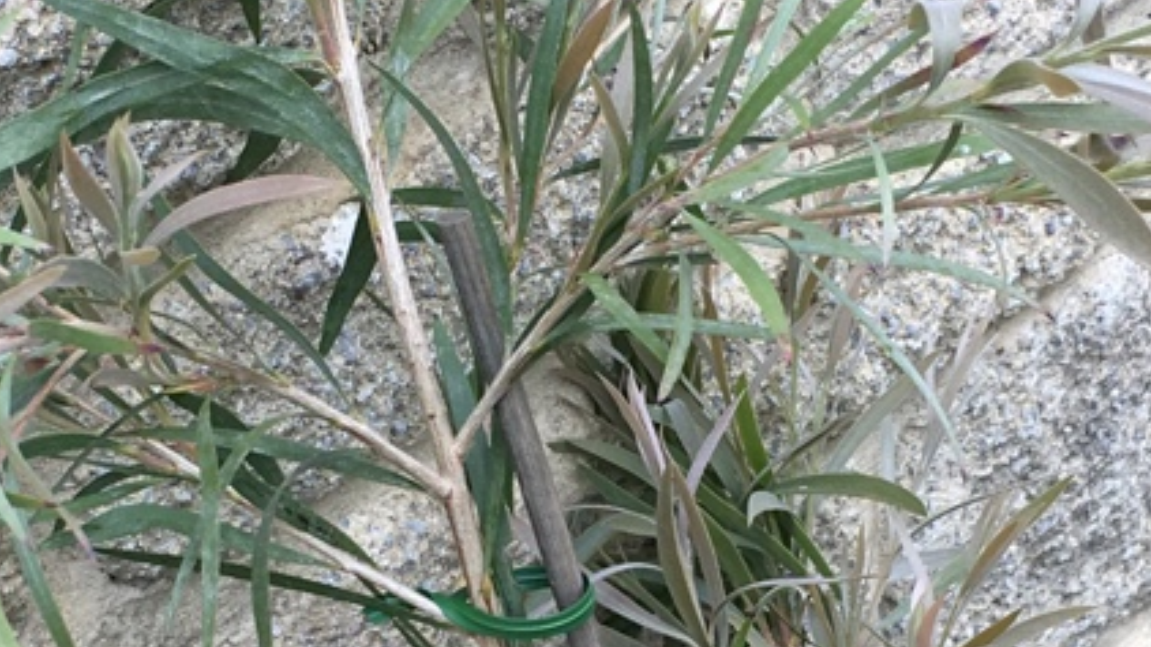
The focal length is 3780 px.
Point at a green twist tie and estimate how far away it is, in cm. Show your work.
Pixel: (500, 623)
Opposite edges: (361, 615), (593, 607)
Apparent span = sqrt((593 - 361)^2 + (615 - 607)^2) = 232 px
True span: about 5.6 cm
Distance from the camera = focal length * true span / apparent span = 3780 * 5.6 / 232 = 91.2 cm
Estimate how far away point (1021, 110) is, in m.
0.810
